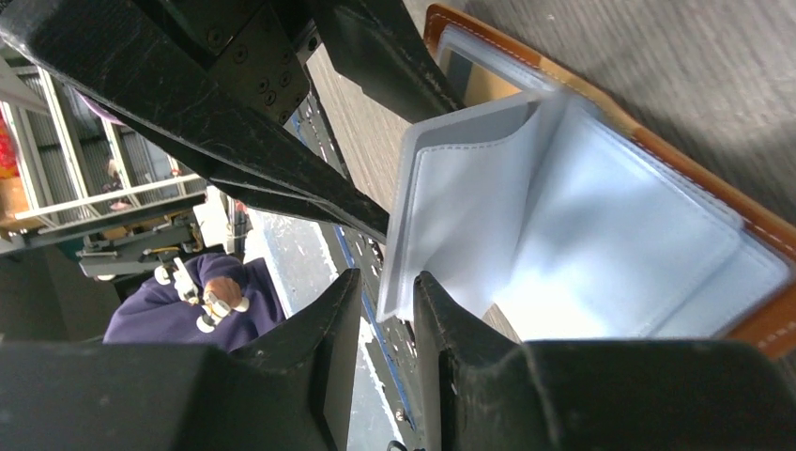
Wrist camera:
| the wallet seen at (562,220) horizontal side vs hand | Right. |
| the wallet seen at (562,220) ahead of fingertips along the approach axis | 0.007 meters. |
